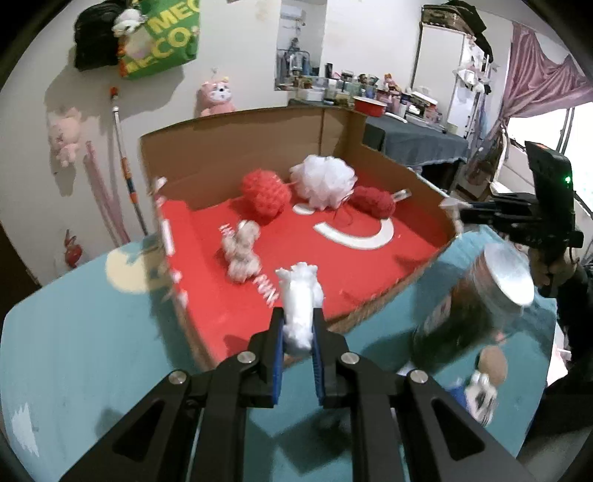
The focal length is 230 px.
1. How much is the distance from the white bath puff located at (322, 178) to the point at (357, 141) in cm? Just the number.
14.2
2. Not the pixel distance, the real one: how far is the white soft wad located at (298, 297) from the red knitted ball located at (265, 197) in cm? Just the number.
19.0
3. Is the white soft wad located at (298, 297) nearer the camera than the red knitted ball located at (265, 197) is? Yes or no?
Yes
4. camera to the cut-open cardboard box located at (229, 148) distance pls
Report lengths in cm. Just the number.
27.9
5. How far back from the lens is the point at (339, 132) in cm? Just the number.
36.1
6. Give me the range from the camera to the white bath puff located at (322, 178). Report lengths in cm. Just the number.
30.6
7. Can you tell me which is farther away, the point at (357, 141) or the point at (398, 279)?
point at (357, 141)
